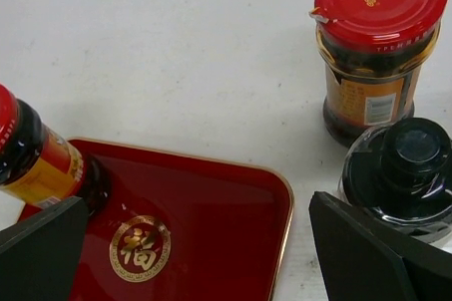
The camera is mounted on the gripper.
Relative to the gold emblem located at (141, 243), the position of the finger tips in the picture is higher.
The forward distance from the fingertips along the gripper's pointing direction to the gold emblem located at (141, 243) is 72 mm.
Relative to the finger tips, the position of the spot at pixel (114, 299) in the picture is lower.
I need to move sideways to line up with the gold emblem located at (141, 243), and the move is 52 mm to the left.
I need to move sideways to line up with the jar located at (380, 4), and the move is 93 mm to the right.
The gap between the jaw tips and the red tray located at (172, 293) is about 178 mm.
